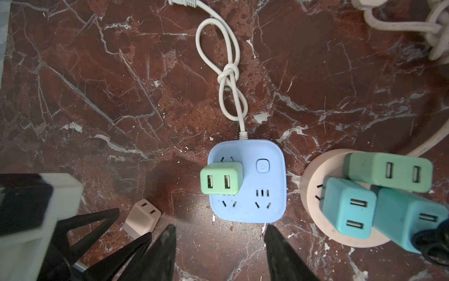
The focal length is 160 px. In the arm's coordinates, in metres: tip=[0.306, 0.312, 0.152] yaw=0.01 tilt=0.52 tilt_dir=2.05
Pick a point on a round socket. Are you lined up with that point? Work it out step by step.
Round socket: pixel (313, 175)
Spot straight below the gripper: (233, 195)
Error right in the image ≈ 0.087 m
Error up in the image ≈ 0.013 m
Image right, in the arm's axes = (cos(yaw), sin(yaw)) = (cos(0.01), sin(0.01)) = (1.000, 0.010)
Image up, in the arm's axes = (-sin(yaw), cos(yaw)) = (-0.010, 1.000)
Move = error right * image right + error up * image up = 0.087 * (1.000, 0.010) + 0.013 * (-0.010, 1.000) = (0.087, 0.014) m
New position = tip + move = (0.306, 0.312) + (0.087, 0.014) = (0.393, 0.326) m
Length of the move = sqrt(0.087^2 + 0.014^2) = 0.088 m
Lined up (within 0.02 m)? 0.088 >= 0.02, so no
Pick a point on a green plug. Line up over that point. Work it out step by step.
Green plug: pixel (221, 178)
Spot straight below the gripper: (233, 195)
Error right in the image ≈ -0.012 m
Error up in the image ≈ 0.015 m
Image right, in the arm's axes = (cos(yaw), sin(yaw)) = (cos(0.01), sin(0.01)) = (1.000, 0.010)
Image up, in the arm's axes = (-sin(yaw), cos(yaw)) = (-0.010, 1.000)
Move = error right * image right + error up * image up = -0.012 * (1.000, 0.010) + 0.015 * (-0.010, 1.000) = (-0.012, 0.015) m
New position = tip + move = (0.306, 0.312) + (-0.012, 0.015) = (0.294, 0.327) m
Length of the move = sqrt((-0.012)^2 + 0.015^2) = 0.019 m
Lined up before the move (within 0.02 m)? 0.019 < 0.02, so yes
